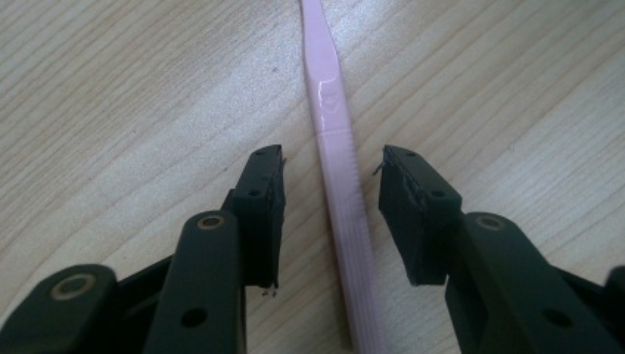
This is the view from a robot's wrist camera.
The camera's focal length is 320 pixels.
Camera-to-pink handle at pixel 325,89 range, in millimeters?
110
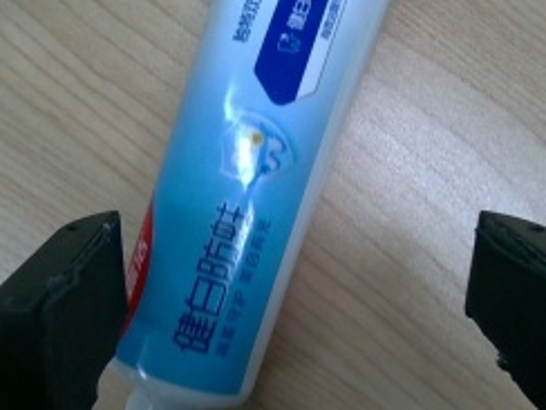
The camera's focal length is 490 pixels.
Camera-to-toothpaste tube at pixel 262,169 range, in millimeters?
105
